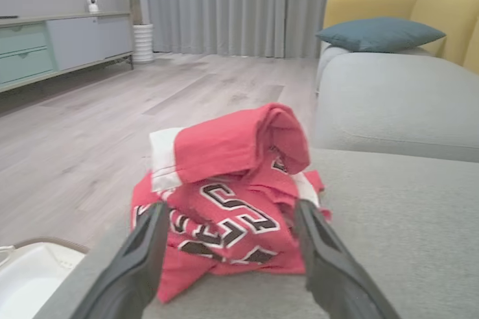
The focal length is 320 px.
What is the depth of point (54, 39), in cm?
208.8
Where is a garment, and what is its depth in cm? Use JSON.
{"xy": [231, 157], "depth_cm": 24.9}
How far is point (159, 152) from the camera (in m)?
0.26
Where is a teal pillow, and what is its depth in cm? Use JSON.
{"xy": [383, 34], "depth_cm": 155.9}
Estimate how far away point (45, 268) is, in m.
0.65
